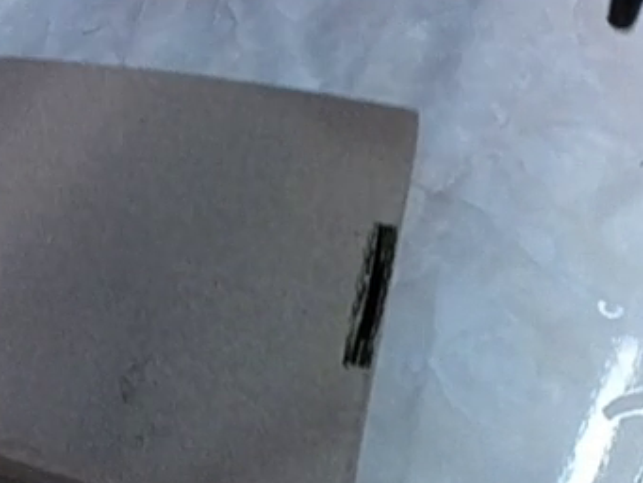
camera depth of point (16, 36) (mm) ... 230
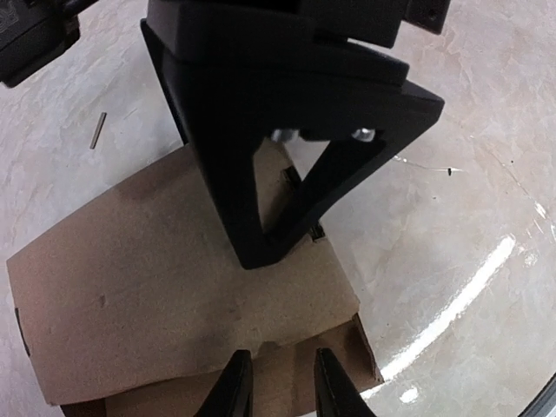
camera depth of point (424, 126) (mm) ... 72
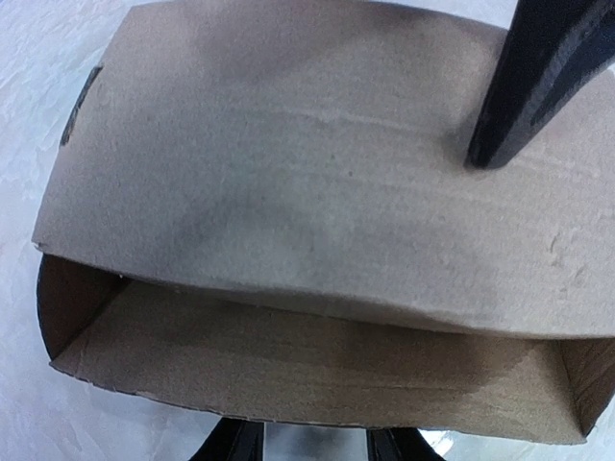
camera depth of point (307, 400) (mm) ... 75
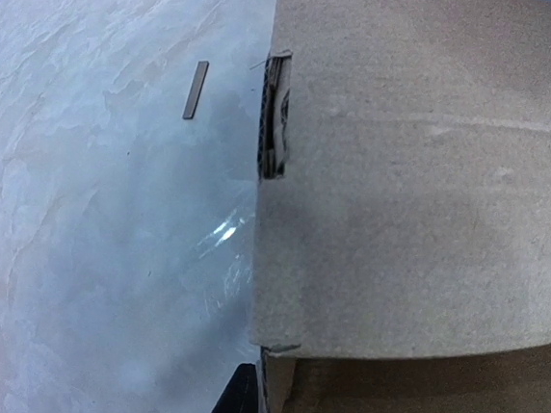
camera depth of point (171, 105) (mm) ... 137
